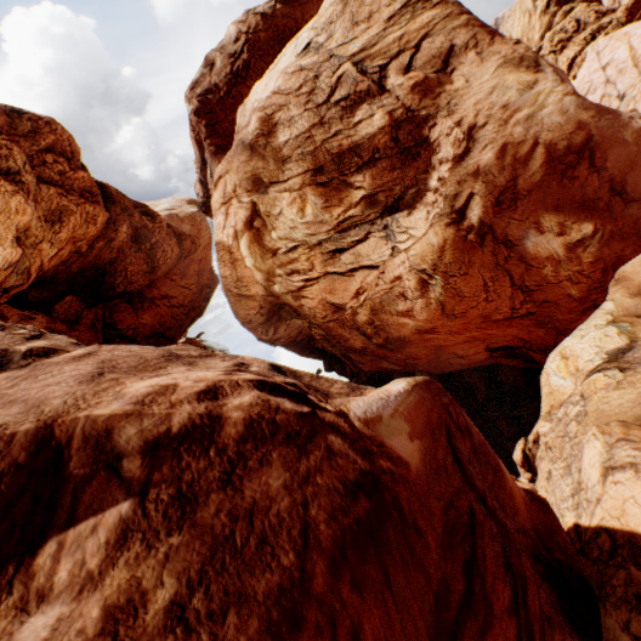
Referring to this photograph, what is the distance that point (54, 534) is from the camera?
11.8 ft

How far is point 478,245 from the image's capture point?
19.5 meters

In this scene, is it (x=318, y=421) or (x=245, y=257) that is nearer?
(x=318, y=421)

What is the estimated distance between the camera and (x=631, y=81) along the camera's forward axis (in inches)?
1728

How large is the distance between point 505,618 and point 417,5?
29.6m

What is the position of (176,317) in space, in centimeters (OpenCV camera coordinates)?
(-1577, -45, 4266)

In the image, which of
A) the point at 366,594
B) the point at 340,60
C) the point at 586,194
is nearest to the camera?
the point at 366,594

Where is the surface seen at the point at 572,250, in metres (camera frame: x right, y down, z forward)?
(12.12, -3.40, 18.50)

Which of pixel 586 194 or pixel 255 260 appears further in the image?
pixel 255 260

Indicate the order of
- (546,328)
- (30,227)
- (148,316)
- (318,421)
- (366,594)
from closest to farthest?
1. (366,594)
2. (318,421)
3. (546,328)
4. (30,227)
5. (148,316)

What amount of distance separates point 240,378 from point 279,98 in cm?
2294

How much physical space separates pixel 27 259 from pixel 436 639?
31502 mm

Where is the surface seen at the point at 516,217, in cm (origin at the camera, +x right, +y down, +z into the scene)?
(978, -516, 1909)

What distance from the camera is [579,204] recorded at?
1818cm

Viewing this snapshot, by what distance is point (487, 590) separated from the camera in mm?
4580

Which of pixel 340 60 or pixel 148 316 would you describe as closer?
pixel 340 60

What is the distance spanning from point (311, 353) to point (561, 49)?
57.3 m

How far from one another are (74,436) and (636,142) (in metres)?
23.1

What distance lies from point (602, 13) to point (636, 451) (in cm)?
7094

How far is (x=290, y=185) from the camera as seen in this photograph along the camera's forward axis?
23.3 meters

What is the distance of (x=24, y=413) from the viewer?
4.50m

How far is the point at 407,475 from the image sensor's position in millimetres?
4882

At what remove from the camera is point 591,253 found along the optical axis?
18.2 meters
